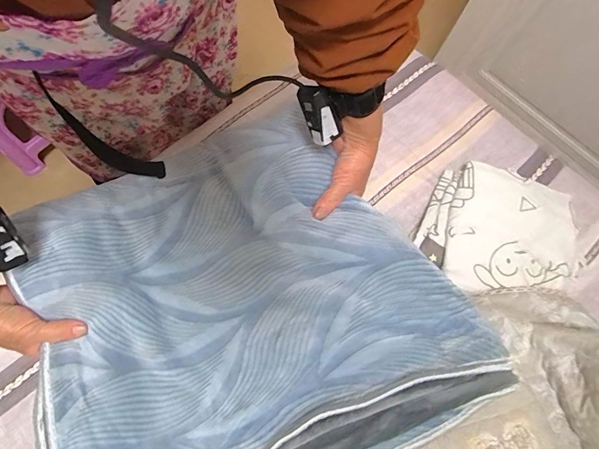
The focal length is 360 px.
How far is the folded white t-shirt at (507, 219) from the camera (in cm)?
55.0
